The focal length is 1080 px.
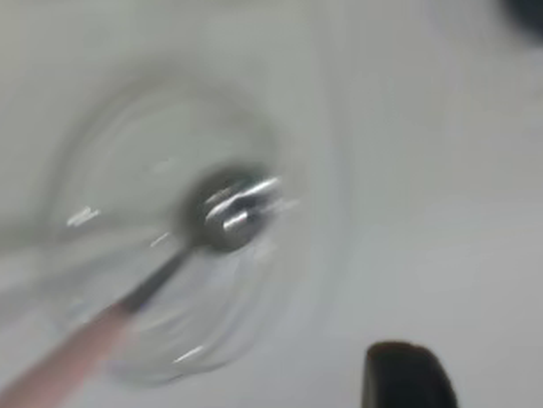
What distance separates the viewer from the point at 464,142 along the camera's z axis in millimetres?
455

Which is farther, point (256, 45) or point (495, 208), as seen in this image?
point (495, 208)

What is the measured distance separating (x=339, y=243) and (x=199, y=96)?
96 mm

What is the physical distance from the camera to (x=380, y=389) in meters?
0.113

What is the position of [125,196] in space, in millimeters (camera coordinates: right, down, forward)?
(-42, -2, 312)

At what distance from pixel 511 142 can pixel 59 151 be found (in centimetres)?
25.5

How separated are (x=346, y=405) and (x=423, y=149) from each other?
104 mm

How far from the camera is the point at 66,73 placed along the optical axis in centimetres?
28.9

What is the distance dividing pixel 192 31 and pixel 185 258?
0.230ft

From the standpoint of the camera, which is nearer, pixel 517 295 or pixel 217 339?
pixel 217 339

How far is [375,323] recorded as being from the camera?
1.396ft

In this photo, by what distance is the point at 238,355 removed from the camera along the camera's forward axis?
36.5cm

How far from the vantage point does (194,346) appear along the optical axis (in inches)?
13.66

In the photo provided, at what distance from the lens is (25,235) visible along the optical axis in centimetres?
28.8

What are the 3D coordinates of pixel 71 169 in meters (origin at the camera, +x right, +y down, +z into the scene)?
(-0.055, -0.009, 0.295)

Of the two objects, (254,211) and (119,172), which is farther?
(254,211)

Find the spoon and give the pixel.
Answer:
(93, 357)

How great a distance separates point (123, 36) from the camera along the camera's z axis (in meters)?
0.302
